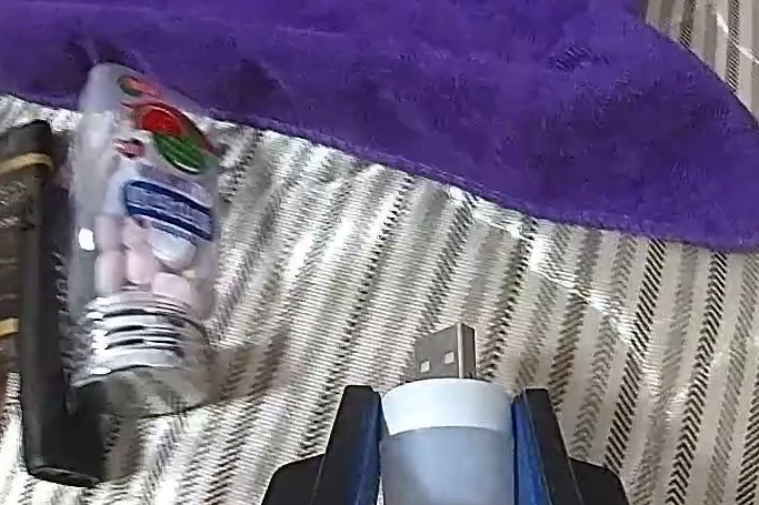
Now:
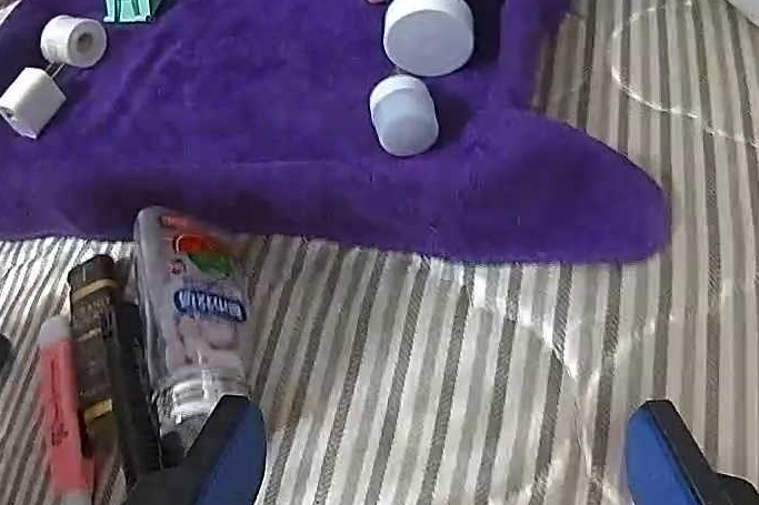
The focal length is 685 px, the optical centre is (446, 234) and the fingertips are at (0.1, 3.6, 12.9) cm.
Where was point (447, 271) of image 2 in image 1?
[498, 218]
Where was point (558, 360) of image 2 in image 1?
[636, 364]
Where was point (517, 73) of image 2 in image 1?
out of view
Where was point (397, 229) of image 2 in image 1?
[443, 146]
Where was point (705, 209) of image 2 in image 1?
out of view
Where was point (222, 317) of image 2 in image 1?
[183, 228]
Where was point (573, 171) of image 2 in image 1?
[694, 114]
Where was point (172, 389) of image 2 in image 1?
[104, 321]
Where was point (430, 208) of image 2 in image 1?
[499, 123]
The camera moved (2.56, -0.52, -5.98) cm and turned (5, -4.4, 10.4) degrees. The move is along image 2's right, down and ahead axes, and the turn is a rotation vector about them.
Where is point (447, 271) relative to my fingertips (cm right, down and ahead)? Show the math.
Same point in image 1: (498, 218)
Lens distortion: small
Corrected for the turn = (498, 218) rotated by (-5, 4.4, -10.4) degrees = (553, 264)
Shift in x = 553 - 447 = 106 px
Pixels from centre = 553 - 446 = 107 px
Depth = (focal length · move right - pixels from centre · move ahead) / shift = (685 · 2.56 - 107 · (-5.98)) / 106 = (1753.6 - (-639.86)) / 106 = 2393.46 / 106 = 22.6 cm
Right of the camera = (x - centre x) · depth / focal length = (447 - 446) · 22.6 / 685 = 0.0 cm
Down from the camera = (y - centre y) · depth / focal length = (271 - 234) · 22.6 / 685 = 1.2 cm
From the fingertips = (right, down, depth) - fingertips = (0.0, 1.2, 22.6) - (0.1, 3.6, 12.9) = (-0.1, -2.4, 9.7) cm
Between the fingers? no
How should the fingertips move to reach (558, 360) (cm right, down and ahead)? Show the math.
Same point in image 1: (636, 364)
Lens distortion: small
Corrected for the turn = (636, 364) rotated by (-5, 4.4, -10.4) degrees = (725, 388)
Shift in x = 725 - 558 = 167 px
Pixels from centre = 725 - 446 = 279 px
Depth = (focal length · move right - pixels from centre · move ahead) / shift = (685 · 2.56 - 279 · (-5.98)) / 167 = (1753.6 - (-1668.42)) / 167 = 3422.02 / 167 = 20.5 cm
Right of the camera = (x - centre x) · depth / focal length = (558 - 446) · 20.5 / 685 = 3.4 cm
Down from the camera = (y - centre y) · depth / focal length = (360 - 234) · 20.5 / 685 = 3.8 cm
From the fingertips = (right, down, depth) - fingertips = (3.4, 3.8, 20.5) - (0.1, 3.6, 12.9) = (3.3, 0.2, 7.6) cm
Between the fingers? no
